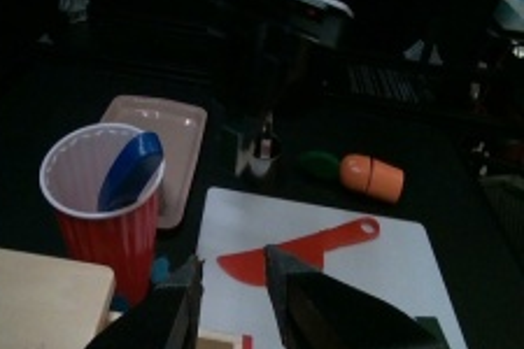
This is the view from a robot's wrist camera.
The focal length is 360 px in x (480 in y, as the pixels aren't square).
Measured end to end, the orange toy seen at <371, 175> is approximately 69 millimetres.
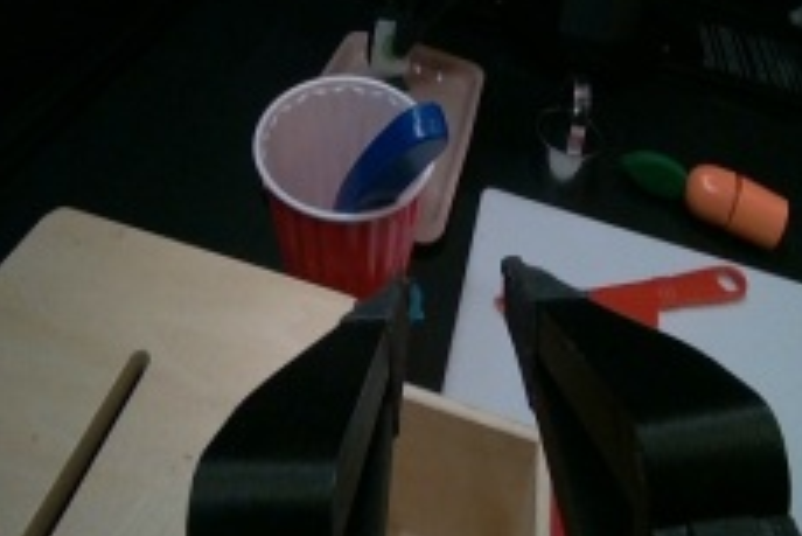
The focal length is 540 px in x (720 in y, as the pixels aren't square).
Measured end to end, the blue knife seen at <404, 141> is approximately 63 millimetres.
